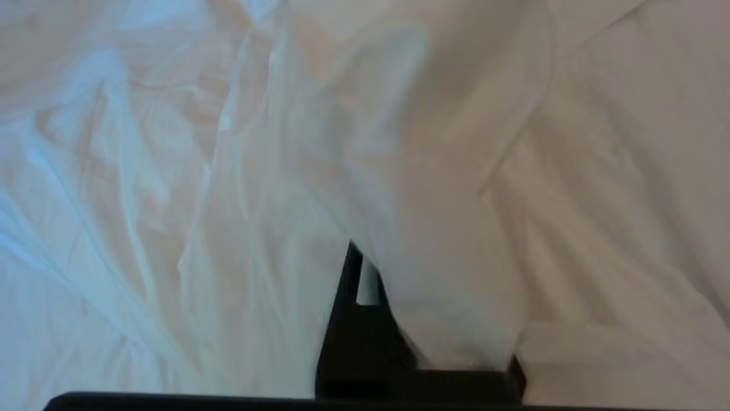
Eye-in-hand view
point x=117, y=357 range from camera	34.8 centimetres
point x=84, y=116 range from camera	40.1 centimetres
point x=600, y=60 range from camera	25.7 centimetres
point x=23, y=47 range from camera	54.4 centimetres
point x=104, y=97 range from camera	40.9 centimetres
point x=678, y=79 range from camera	23.3 centimetres
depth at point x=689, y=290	18.2 centimetres
